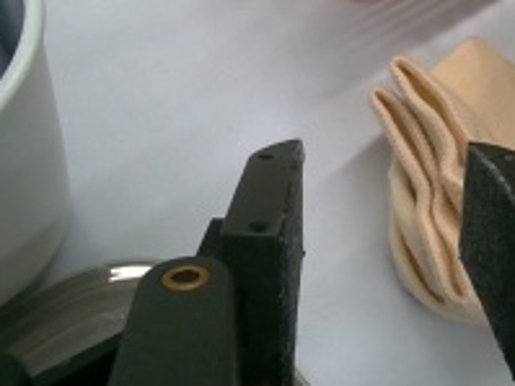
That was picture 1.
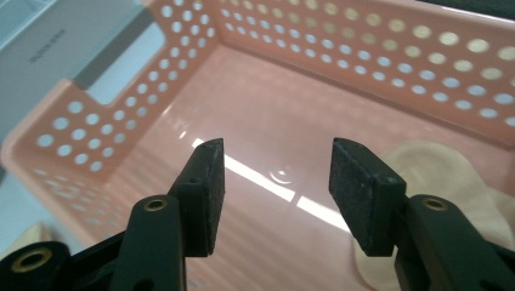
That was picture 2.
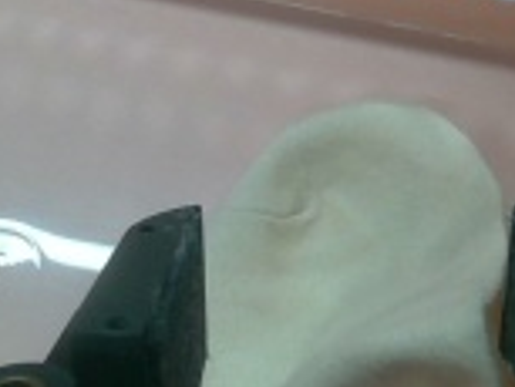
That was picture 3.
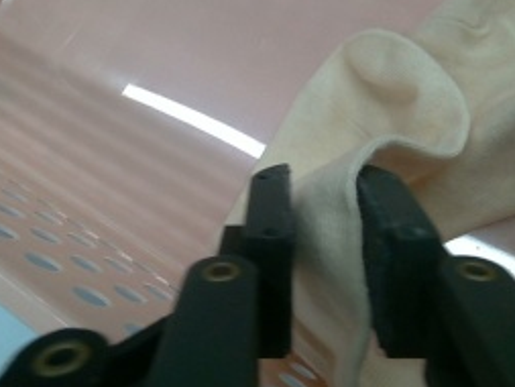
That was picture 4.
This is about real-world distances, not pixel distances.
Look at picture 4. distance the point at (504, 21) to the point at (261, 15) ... 9.5 centimetres
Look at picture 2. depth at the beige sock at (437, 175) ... 18.1 centimetres
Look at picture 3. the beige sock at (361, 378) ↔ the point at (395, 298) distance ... 4.9 centimetres
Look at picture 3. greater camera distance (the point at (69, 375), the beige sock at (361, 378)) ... the beige sock at (361, 378)
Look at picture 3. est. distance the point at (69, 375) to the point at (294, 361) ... 9.4 centimetres
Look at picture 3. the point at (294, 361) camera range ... 15.9 centimetres
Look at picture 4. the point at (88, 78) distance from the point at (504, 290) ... 18.7 centimetres
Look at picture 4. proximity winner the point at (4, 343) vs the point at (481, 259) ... the point at (481, 259)
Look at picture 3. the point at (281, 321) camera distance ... 16.6 centimetres
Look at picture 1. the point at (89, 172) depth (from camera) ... 16.6 centimetres
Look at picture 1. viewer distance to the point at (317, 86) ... 19.1 centimetres
